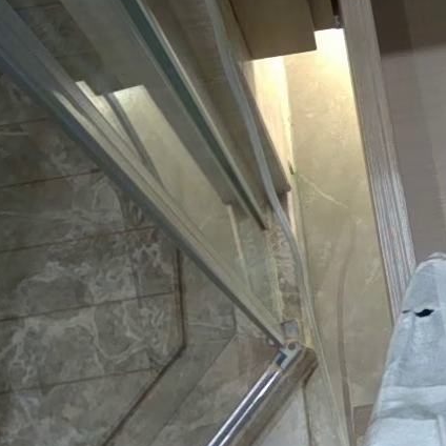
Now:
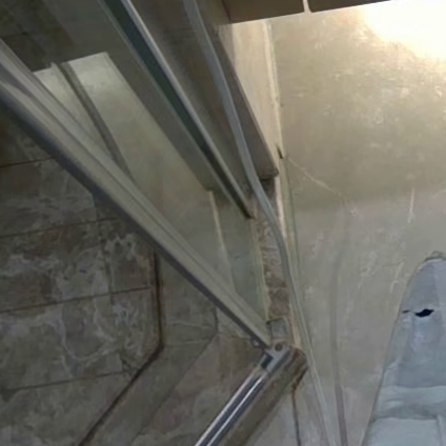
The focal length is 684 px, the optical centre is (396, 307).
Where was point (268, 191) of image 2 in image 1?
[283, 205]
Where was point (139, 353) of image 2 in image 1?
[164, 352]
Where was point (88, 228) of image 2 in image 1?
[117, 238]
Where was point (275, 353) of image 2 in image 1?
[288, 352]
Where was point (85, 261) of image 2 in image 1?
[115, 268]
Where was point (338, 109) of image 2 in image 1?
[344, 129]
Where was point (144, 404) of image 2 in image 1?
[170, 398]
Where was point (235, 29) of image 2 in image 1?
[255, 64]
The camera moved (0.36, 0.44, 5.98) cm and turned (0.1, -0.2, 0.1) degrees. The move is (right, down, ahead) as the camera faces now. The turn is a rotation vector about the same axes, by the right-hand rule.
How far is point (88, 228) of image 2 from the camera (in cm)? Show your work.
In image 1: (117, 238)
Lens distortion: small
Without the rotation = (117, 238) rotated by (-0.1, 0.2, -0.1) degrees = (120, 240)
Disparity in x = 120 - 88 = 32 px
Pixels from centre = 120 - 396 = -276 px
Depth = (focal length × move right - pixels from centre × move ahead) / disparity = (684 × 0.36 - (-276) × 5.98) / 32 = (246.24 - (-1650.48)) / 32 = 1896.72 / 32 = 59.3 cm
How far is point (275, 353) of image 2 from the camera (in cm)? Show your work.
In image 1: (288, 352)
Lens distortion: small
Without the rotation = (288, 352) rotated by (-0.1, 0.2, -0.1) degrees = (291, 353)
Disparity in x = 291 - 275 = 16 px
Pixels from centre = 291 - 396 = -105 px
Depth = (focal length × move right - pixels from centre × move ahead) / disparity = (684 × 0.36 - (-105) × 5.98) / 16 = (246.24 - (-627.9)) / 16 = 874.14 / 16 = 54.6 cm
